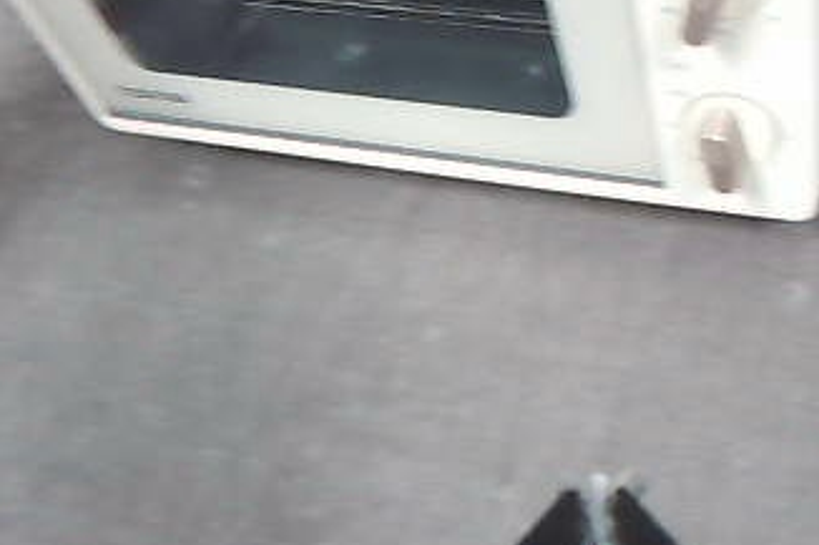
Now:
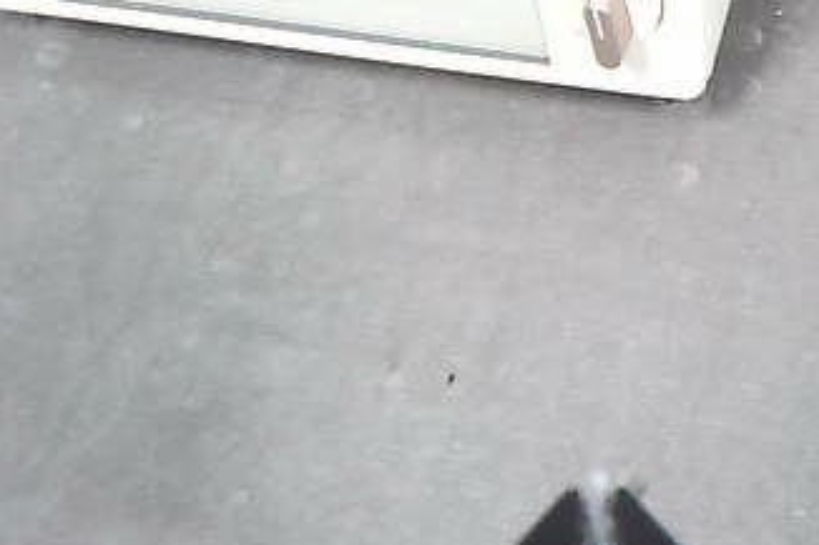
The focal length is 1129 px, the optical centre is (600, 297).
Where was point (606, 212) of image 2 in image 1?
[717, 330]
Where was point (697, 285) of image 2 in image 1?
[808, 404]
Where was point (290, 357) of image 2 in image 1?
[408, 469]
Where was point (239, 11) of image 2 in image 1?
[371, 138]
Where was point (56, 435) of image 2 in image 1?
[188, 540]
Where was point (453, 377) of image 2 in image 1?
hidden
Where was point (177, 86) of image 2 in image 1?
[310, 206]
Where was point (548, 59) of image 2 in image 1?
[664, 182]
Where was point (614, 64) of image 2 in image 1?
[727, 188]
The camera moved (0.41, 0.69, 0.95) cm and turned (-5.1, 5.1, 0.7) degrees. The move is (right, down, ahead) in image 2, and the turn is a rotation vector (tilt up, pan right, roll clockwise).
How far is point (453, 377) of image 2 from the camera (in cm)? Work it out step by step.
In image 1: hidden, so can't triangulate
Depth: about 44.0 cm
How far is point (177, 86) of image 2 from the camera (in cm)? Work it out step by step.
In image 1: (310, 206)
Lens distortion: small
Corrected for the turn = (310, 206) rotated by (5.1, -5.1, -0.7) degrees = (194, 104)
Shift in y = 104 - 86 = 18 px
Pixels from centre = 104 - 297 = -193 px
Depth = (focal length * move down - pixels from centre * move ahead) / shift = (1129 * 0.69 - (-193) * 0.95) / 18 = (779.01 - (-183.35)) / 18 = 962.36 / 18 = 53.5 cm
